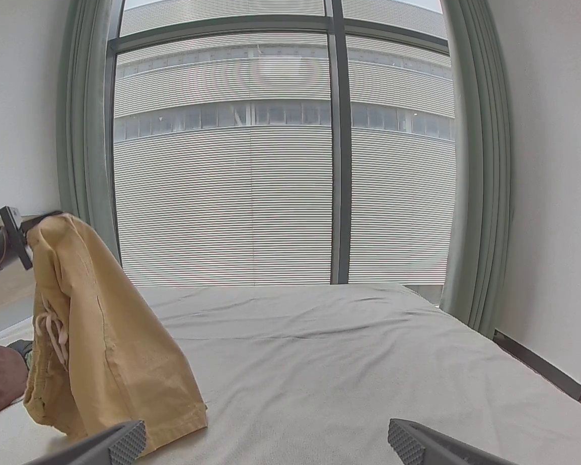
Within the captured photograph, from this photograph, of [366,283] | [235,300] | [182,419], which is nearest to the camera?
[182,419]

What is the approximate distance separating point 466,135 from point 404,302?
1.09 meters

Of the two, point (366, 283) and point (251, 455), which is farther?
point (366, 283)

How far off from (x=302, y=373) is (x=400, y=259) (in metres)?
1.19

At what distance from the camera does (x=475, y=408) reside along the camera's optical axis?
1.339ft

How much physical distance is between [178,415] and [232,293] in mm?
932

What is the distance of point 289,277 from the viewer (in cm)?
162.3

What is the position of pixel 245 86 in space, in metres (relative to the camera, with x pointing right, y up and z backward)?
(-0.256, 0.909, -1.547)

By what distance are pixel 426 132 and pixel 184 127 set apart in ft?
4.85

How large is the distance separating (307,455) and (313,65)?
1.91 m

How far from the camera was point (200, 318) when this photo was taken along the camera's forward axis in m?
0.93

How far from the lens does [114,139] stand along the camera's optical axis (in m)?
1.49

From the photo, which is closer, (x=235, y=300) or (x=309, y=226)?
(x=235, y=300)

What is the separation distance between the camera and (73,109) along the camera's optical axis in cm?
125.0

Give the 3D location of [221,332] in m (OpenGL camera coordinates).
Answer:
(-0.232, -0.330, -0.806)

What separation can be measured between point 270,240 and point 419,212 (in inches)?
36.83

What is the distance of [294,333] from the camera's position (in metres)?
0.82

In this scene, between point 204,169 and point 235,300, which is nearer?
point 235,300

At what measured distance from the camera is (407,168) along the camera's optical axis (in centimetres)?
154.5

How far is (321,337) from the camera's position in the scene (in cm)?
79.2

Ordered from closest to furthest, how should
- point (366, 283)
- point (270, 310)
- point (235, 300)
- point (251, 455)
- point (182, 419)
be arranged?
point (251, 455)
point (182, 419)
point (270, 310)
point (235, 300)
point (366, 283)

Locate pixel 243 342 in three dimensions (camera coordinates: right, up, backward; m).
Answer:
(-0.144, -0.335, -0.747)

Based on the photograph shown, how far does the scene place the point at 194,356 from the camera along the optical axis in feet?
2.10
